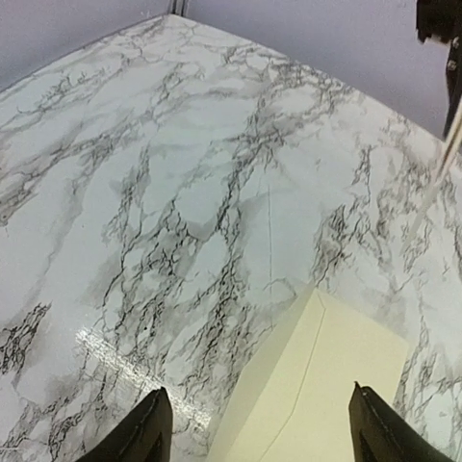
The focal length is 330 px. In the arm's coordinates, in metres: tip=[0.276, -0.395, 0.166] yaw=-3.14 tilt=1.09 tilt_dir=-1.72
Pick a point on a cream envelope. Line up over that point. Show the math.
Cream envelope: at (287, 409)
Spot straight below the gripper: (208, 427)
Offset right in the image ≈ 0.059 m
Offset up in the image ≈ 0.015 m
Image right, in the arm's axes = (cos(yaw), sin(yaw)) = (cos(-3.14), sin(-3.14)) = (-1.000, -0.002)
Image up, in the arm's axes = (-sin(yaw), cos(yaw)) = (0.002, -1.000)
Move = offset right · image right + offset up · image up = 0.059 · (-1.000, -0.002) + 0.015 · (0.002, -1.000) = (-0.059, -0.015) m
Target = tip + move = (0.276, -0.395) + (-0.059, -0.015) = (0.217, -0.410) m
Length of the move = √((-0.059)² + (-0.015)²) = 0.061 m
Lined up to begin with (within 0.02 m)? 0.061 ≥ 0.02, so no
